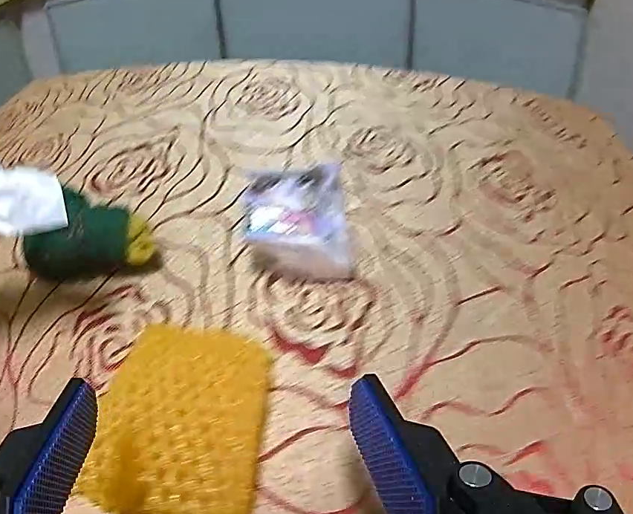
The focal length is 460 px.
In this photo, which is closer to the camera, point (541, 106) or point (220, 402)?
point (220, 402)

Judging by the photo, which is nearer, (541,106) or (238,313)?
(238,313)

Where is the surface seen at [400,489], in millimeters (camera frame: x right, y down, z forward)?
(19, 47, 85)

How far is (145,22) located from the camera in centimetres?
76.5

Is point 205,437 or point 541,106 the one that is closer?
point 205,437

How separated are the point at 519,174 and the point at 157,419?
0.912 feet

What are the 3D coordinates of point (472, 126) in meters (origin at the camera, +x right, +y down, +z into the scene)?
(0.129, -0.104, 0.347)

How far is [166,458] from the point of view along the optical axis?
0.445ft

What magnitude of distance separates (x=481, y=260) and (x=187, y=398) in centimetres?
16.4

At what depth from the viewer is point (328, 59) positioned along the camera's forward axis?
0.832m

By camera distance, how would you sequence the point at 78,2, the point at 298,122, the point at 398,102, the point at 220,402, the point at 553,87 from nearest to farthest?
the point at 220,402
the point at 298,122
the point at 398,102
the point at 78,2
the point at 553,87

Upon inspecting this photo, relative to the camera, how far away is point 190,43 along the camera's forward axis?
0.801 meters

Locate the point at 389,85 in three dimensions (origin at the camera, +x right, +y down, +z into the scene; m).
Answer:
(0.071, -0.155, 0.395)

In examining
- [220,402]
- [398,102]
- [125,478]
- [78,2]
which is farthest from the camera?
[78,2]

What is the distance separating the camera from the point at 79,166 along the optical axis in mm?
295

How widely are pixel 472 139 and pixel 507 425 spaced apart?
23.0 centimetres

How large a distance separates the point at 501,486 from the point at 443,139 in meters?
0.289

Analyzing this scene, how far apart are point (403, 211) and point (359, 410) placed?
161 millimetres

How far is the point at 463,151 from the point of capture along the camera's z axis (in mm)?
316

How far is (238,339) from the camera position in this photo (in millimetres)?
173

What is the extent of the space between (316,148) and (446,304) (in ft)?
0.491

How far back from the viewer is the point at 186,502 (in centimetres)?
12.9

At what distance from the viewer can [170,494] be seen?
130 millimetres
